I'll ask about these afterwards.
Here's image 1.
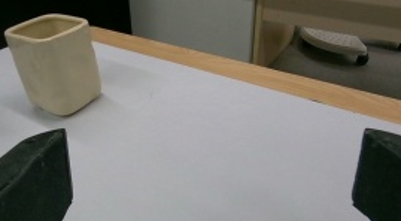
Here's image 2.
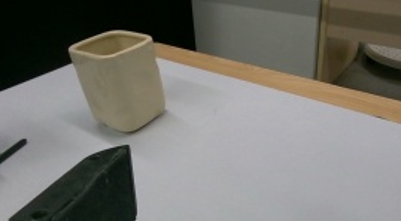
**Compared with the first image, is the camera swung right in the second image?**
No

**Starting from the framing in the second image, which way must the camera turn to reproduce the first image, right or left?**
Right

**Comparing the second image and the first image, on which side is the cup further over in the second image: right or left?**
Right

